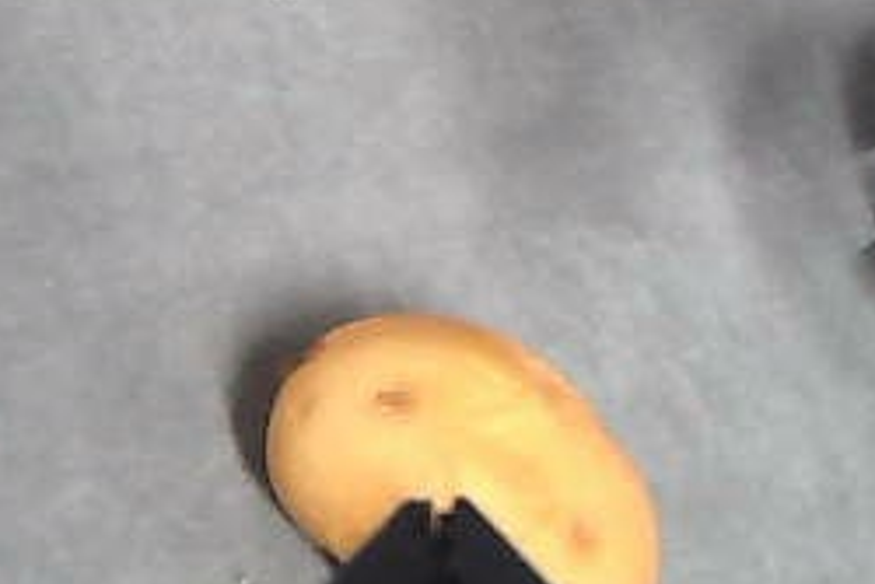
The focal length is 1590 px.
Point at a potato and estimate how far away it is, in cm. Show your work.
Position in the image: (404, 407)
Opposite edges: (279, 397), (657, 525)
Apparent size = √((657 - 279)² + (525 - 397)²) = 399 px
True size ≈ 9.1 cm
Distance = focal length × true size / apparent size = 1590 × 9.1 / 399 = 36.3 cm
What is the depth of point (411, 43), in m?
0.415
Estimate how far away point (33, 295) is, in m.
0.340
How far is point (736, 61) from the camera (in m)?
0.475
